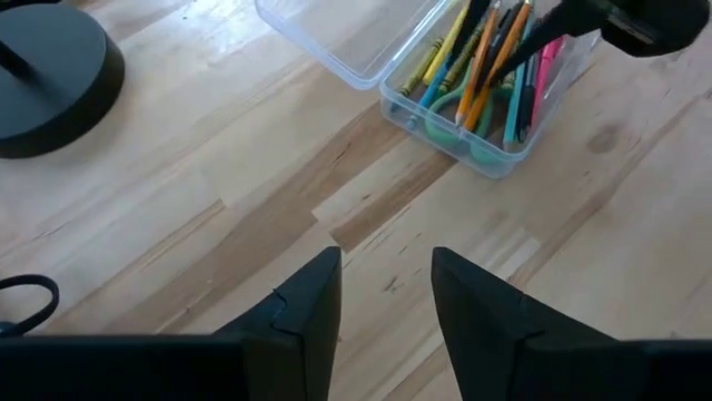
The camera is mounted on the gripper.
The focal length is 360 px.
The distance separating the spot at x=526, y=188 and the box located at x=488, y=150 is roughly 4.8 centimeters.
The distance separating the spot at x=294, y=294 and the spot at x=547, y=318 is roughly 4.8 centimeters.
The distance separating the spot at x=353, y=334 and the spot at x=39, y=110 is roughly 31.9 centimeters.
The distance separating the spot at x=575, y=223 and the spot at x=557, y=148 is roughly 6.9 centimeters.
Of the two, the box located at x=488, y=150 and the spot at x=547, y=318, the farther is the box located at x=488, y=150.
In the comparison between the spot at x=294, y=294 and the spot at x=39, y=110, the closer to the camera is the spot at x=294, y=294.
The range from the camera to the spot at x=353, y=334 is 26.2 centimeters.
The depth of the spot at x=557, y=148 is 31.4 centimeters.
